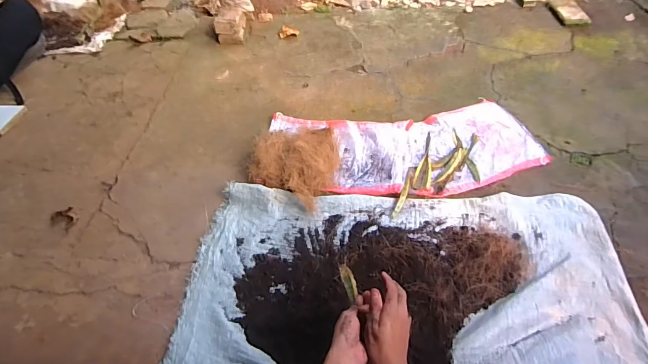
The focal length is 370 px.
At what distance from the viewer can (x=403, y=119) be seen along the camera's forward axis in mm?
1178

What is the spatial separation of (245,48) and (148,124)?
57.9cm

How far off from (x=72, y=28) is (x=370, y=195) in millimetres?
1787

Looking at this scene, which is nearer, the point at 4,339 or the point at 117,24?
the point at 4,339

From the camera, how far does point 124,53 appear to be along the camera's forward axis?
157.6cm

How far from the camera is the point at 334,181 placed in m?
1.014

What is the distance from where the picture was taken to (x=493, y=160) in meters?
1.047

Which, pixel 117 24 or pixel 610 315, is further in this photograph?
pixel 117 24

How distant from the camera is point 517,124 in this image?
112.2cm

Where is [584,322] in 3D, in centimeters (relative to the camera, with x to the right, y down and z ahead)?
(51.3, 27.7, 72.9)

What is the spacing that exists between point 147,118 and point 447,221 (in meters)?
1.040

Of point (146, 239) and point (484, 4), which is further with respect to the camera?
point (484, 4)

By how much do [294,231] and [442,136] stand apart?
1.801 feet

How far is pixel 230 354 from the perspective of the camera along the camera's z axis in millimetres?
717

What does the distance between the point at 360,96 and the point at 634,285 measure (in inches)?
35.68

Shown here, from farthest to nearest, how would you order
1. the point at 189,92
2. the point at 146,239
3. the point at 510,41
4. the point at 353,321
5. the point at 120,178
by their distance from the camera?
1. the point at 510,41
2. the point at 189,92
3. the point at 120,178
4. the point at 146,239
5. the point at 353,321

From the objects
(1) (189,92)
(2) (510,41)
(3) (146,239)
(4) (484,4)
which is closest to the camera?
(3) (146,239)

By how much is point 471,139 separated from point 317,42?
82.5cm

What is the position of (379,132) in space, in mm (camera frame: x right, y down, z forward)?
(169, -152, 1136)

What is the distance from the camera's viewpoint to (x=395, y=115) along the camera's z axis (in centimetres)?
120.3

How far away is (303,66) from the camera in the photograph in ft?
4.787

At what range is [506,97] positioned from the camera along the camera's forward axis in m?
1.252

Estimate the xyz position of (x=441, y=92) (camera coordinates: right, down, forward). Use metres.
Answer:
(0.407, -0.308, 1.290)
